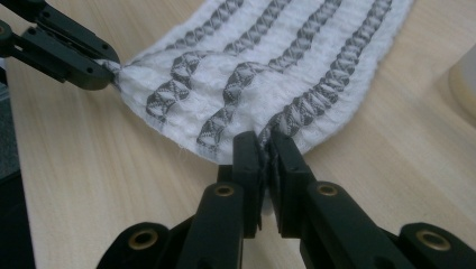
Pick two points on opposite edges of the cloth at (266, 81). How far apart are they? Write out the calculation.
Actual span ~ 15.0 cm
Edge pixels: (115, 81), (369, 81)
Span in pixels = 369 - 115 = 254 px
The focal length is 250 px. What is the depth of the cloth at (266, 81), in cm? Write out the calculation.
Distance = focal length * actual span / span in pixels = 250 * 15.0 / 254 = 14.8 cm
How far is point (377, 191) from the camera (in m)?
0.124
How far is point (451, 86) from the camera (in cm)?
15.1
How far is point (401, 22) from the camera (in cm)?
18.0
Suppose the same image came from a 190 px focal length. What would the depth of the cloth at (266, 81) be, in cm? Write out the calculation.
Distance = focal length * actual span / span in pixels = 190 * 15.0 / 254 = 11.2 cm
